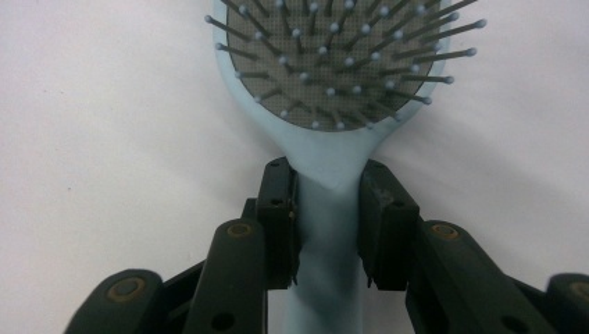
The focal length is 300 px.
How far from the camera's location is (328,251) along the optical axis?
0.085m

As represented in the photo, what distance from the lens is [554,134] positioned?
4.44 inches

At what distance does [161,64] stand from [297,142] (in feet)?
0.196

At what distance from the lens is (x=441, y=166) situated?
0.111 m

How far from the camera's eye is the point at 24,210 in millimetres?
104

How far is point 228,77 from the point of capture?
0.075 meters

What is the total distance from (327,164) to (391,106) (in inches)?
0.86

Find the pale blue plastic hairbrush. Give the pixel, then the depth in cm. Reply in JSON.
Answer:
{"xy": [327, 148], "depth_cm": 7.9}

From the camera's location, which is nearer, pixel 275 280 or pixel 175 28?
pixel 275 280

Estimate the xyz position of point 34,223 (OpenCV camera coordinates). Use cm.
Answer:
(-9.1, 2.0, 10.5)

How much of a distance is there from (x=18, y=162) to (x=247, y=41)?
0.094 meters

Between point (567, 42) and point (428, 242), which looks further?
point (567, 42)

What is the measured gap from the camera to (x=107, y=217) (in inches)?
4.18

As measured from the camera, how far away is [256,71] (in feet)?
0.243

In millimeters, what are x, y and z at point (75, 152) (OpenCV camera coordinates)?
(-76, -5, 104)

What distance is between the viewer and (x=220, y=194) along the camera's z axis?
108 mm

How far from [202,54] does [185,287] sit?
7.6 cm
